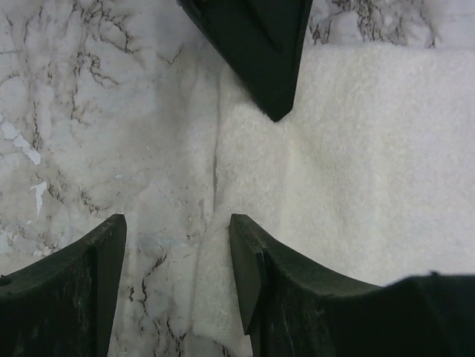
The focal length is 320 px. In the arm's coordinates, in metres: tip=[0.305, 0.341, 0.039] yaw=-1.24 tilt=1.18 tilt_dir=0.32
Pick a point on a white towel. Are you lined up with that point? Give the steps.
White towel: pixel (368, 178)
Spot straight below the gripper: (178, 229)
Offset right in the image ≈ 0.100 m
Offset up in the image ≈ 0.024 m
Image right, in the arm's axes = (cos(yaw), sin(yaw)) = (cos(-1.24), sin(-1.24)) = (0.325, -0.946)
Image up, in the arm's axes = (-sin(yaw), cos(yaw)) = (0.946, 0.325)
Move = offset right × image right + offset up × image up = 0.100 × (0.325, -0.946) + 0.024 × (0.946, 0.325) = (0.055, -0.087) m
Target = tip + move = (0.305, 0.341) + (0.055, -0.087) = (0.360, 0.254) m
Distance to move = √(0.055² + (-0.087)²) = 0.103 m
Lined up (within 0.02 m)? 0.103 ≥ 0.02, so no
